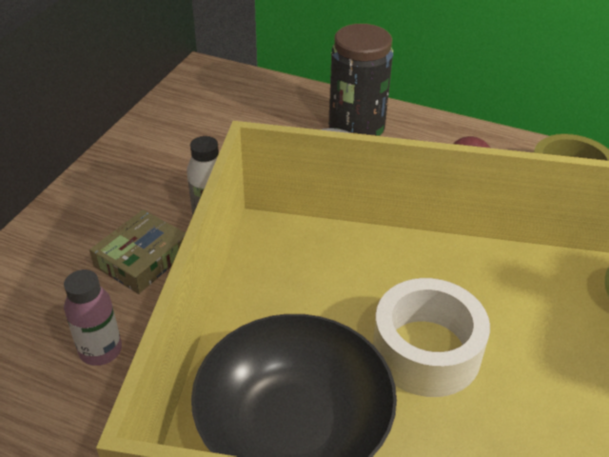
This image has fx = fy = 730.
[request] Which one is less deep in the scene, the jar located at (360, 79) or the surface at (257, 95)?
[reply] the jar located at (360, 79)
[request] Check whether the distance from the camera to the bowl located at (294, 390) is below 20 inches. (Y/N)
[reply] N
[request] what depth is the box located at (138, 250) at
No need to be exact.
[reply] 31 inches
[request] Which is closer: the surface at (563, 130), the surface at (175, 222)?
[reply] the surface at (175, 222)
